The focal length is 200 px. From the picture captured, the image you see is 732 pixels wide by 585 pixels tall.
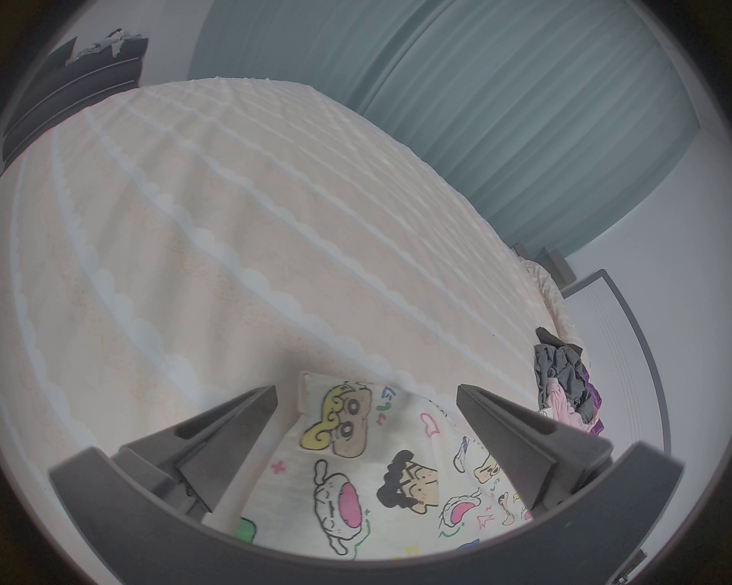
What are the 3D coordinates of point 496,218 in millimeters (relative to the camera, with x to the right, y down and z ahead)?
(864, -488, 1099)

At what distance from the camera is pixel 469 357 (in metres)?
0.224

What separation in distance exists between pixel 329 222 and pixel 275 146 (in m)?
0.164

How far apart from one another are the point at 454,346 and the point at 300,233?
209 millimetres

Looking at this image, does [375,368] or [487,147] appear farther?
[487,147]

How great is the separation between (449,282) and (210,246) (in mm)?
296

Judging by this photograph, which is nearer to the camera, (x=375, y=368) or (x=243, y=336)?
(x=243, y=336)

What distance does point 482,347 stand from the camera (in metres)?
0.252

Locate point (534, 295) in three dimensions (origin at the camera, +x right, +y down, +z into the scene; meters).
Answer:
(0.731, 0.014, 0.688)

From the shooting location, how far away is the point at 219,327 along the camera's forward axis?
0.103 meters

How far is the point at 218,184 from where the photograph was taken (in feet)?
0.494

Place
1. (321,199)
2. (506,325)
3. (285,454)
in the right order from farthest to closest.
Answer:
(506,325)
(321,199)
(285,454)

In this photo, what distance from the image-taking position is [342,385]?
11.4cm

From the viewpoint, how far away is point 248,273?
0.429 feet

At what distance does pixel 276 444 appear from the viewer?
0.088 meters

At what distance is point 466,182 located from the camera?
3.331 feet

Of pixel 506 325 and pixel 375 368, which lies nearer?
pixel 375 368

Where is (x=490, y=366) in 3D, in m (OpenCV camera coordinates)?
(0.180, 0.106, 0.243)

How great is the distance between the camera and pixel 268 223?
6.35 inches

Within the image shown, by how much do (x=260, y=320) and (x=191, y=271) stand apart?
60 mm

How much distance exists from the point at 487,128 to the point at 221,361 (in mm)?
1365

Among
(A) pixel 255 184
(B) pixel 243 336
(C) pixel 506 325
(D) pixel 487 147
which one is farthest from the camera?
(D) pixel 487 147

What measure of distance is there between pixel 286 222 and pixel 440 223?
0.347 metres
